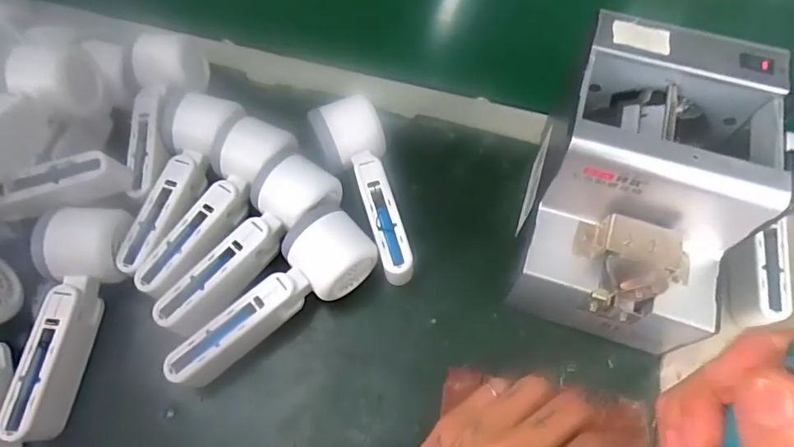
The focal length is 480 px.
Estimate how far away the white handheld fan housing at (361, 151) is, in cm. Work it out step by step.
Edges: (335, 100), (409, 281)
True size ≈ 16.0 cm
Size in pixels = √((409 − 335)² + (281 − 100)²) = 196 px
Distance from the camera = focal length × true size / size in pixels = 480 × 16.0 / 196 = 39.2 cm
